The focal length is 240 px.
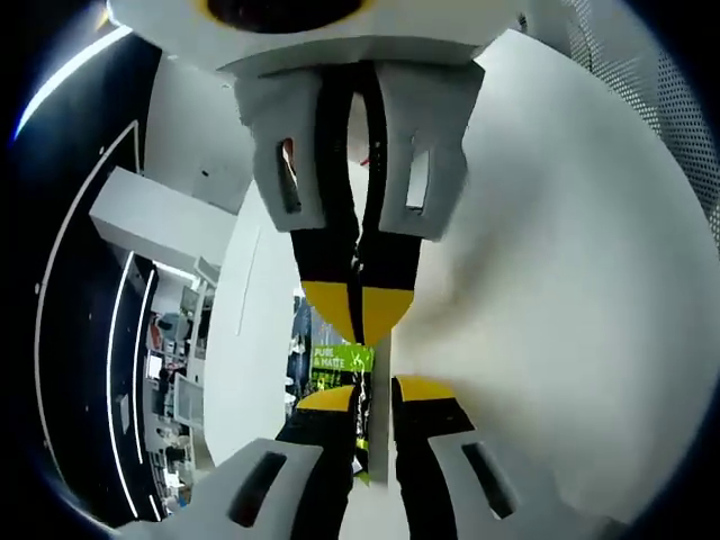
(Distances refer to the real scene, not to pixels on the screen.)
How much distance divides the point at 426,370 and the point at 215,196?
4009mm

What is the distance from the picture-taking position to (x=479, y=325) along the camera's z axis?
10.1cm

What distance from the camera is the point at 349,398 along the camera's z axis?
0.293 feet

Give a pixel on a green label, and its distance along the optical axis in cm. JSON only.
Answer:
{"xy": [341, 360], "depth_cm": 14.7}

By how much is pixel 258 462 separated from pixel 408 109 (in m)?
0.106

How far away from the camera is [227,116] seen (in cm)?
197.2

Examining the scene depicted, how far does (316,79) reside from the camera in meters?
0.053

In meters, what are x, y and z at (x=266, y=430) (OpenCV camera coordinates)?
(-0.122, 0.194, 0.224)

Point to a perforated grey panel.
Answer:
(675, 101)

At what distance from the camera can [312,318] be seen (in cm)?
18.5

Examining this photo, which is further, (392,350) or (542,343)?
(392,350)

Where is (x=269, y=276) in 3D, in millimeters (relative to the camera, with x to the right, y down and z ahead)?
(-144, 9, 336)

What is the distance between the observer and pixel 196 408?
1123mm

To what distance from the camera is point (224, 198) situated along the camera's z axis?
3.153m

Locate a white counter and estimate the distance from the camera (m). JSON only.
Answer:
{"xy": [563, 293], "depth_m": 0.075}

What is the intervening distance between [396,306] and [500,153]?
0.111 meters

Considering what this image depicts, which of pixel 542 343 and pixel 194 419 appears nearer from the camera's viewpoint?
pixel 542 343

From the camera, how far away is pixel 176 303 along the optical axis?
165.99 inches

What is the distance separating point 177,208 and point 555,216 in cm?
327.2

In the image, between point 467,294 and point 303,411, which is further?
point 467,294
